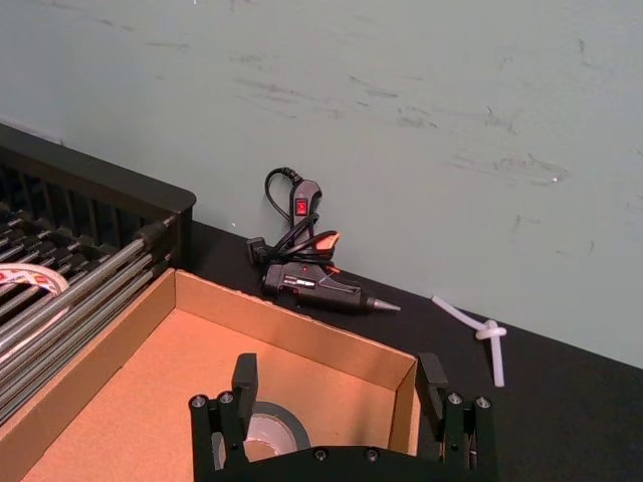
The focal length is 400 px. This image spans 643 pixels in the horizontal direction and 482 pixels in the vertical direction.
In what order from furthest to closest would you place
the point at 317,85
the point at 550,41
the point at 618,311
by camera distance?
the point at 618,311, the point at 317,85, the point at 550,41

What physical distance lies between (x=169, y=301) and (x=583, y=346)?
0.38 m

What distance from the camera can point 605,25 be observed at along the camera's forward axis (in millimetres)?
247

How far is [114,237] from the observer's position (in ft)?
1.10

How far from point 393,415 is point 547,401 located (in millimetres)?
138

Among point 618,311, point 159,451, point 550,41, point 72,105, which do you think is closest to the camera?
point 159,451

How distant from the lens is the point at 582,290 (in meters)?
0.34

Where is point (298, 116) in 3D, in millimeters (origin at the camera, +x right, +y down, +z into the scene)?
(-22, -111, 335)

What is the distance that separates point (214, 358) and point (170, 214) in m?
0.11

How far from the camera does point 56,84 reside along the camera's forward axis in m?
0.40

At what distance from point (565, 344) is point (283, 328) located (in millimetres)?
274

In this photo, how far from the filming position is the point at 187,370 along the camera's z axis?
27.8 cm

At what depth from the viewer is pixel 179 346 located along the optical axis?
0.958ft

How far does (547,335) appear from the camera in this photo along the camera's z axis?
14.89 inches

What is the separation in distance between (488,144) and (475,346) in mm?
176

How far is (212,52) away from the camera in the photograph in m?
0.33

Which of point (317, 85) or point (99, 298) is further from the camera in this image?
point (317, 85)

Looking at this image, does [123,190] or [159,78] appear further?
[159,78]

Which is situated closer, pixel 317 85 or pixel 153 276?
pixel 153 276

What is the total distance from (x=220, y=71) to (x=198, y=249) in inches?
6.55

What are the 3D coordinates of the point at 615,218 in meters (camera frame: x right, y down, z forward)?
(0.226, -0.022, 0.305)

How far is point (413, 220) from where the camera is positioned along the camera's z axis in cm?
35.4

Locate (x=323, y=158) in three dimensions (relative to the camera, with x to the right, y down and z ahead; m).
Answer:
(-0.001, -0.078, 0.348)
